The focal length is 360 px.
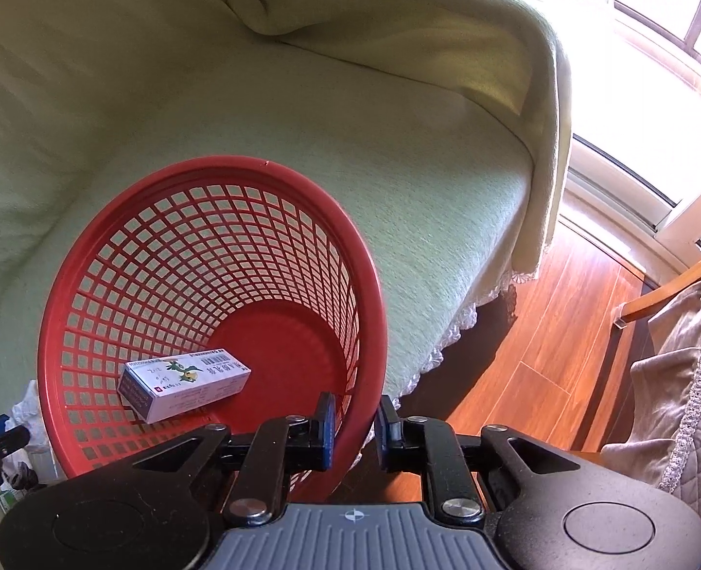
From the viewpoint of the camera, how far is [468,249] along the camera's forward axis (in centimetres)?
39.6

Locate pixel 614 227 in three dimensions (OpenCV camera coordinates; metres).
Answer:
(0.692, -0.168, 0.780)

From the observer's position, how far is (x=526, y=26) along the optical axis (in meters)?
0.315

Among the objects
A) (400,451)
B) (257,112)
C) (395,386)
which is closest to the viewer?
(400,451)

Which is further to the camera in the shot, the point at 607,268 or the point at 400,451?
the point at 607,268

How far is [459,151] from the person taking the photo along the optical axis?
43.0 centimetres

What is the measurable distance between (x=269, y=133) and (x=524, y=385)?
2.199 ft

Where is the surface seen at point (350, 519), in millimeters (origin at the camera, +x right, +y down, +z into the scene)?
(0, 39, 53)

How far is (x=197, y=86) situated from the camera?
0.511m

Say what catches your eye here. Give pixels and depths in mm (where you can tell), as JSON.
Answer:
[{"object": "floorboards", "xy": [550, 345], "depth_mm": 715}, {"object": "glossy red plastic mesh basket", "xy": [200, 252]}, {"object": "tilted red basket", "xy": [209, 184]}, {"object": "small box", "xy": [185, 383]}]

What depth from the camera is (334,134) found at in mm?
442

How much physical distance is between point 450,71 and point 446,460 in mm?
519

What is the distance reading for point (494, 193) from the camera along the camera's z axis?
0.416 metres

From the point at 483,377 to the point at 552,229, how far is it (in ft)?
1.083

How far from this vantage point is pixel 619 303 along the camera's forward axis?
71.9 cm

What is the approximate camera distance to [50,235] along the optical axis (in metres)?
0.436

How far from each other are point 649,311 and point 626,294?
136 mm

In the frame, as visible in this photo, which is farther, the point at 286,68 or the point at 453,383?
the point at 453,383
